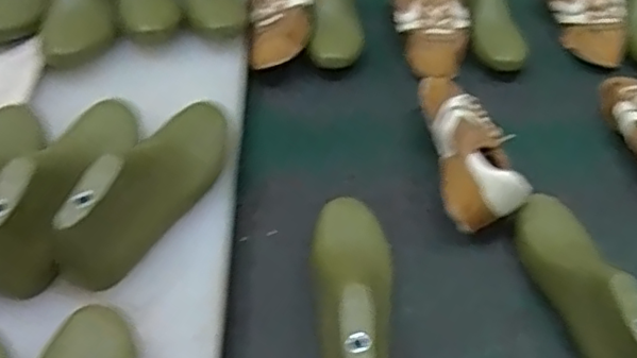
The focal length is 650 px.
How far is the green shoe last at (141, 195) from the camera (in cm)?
62.0
